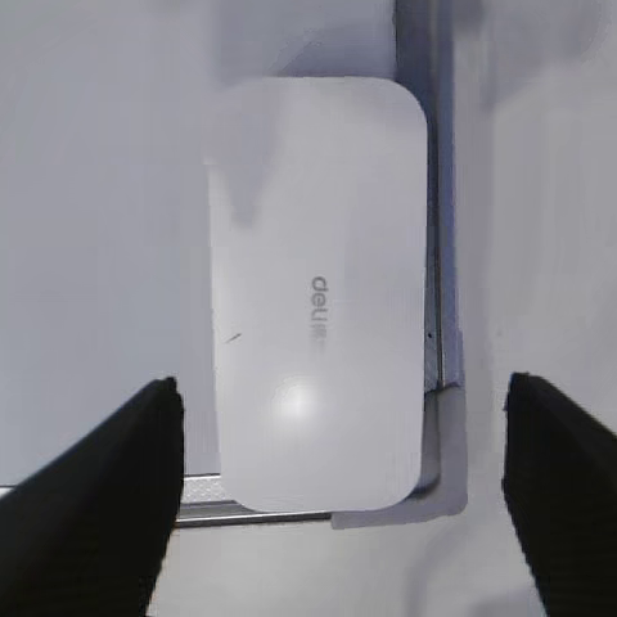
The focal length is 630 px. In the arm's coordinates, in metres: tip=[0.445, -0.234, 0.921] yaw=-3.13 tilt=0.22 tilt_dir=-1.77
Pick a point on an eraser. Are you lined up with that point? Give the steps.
Eraser: pixel (316, 330)
Where the gripper would land: (328, 334)
Error right in the image ≈ -0.003 m
Error up in the image ≈ 0.001 m
Image right, in the arm's axes = (cos(yaw), sin(yaw)) = (cos(-3.13), sin(-3.13)) = (-1.000, -0.012)
Image up, in the arm's axes = (-sin(yaw), cos(yaw)) = (0.012, -1.000)
Move = error right × image right + error up × image up = -0.003 × (-1.000, -0.012) + 0.001 × (0.012, -1.000) = (0.003, -0.001) m
Target = tip + move = (0.445, -0.234) + (0.003, -0.001) = (0.448, -0.235) m
Length of the move = √(0.003² + (-0.001)²) = 0.003 m
Lined up (within 0.02 m)? 0.003 < 0.02, so yes
